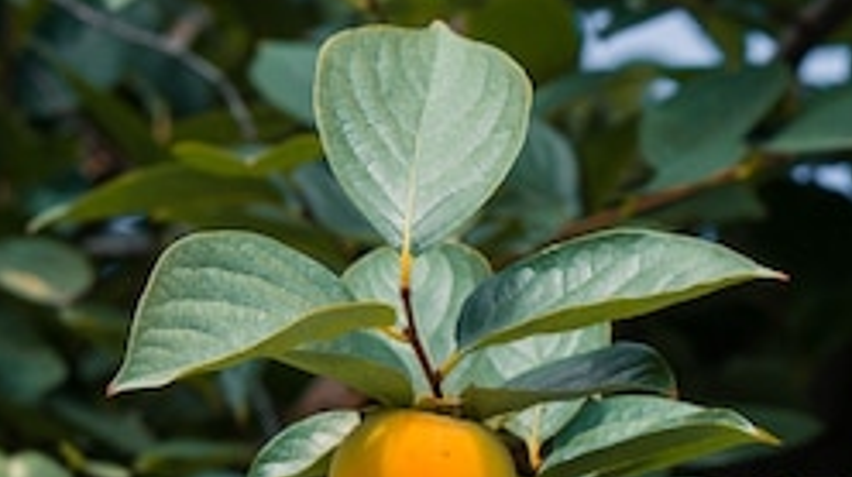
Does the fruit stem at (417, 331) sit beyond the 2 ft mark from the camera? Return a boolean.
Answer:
true
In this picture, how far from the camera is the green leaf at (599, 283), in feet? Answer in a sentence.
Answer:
Its depth is about 4.5 ft.
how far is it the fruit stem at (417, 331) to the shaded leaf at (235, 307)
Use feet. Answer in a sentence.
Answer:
It comes to 0.3 ft.
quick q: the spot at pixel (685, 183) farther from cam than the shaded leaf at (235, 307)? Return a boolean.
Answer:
true
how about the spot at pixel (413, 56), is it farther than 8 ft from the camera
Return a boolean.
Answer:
false
